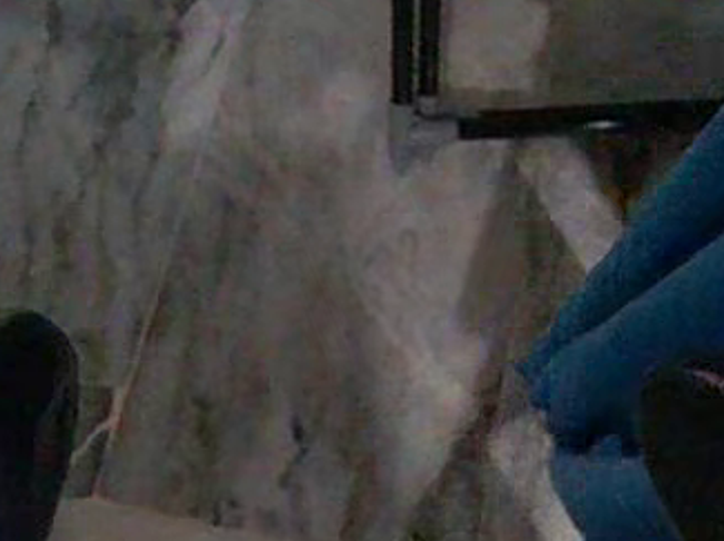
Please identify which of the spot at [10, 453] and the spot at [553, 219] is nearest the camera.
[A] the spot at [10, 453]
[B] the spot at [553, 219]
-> A
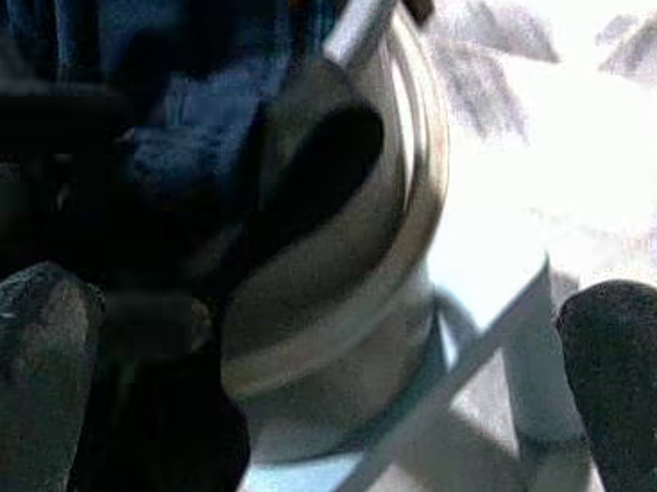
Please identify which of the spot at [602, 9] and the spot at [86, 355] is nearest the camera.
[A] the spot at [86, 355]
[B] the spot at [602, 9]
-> A
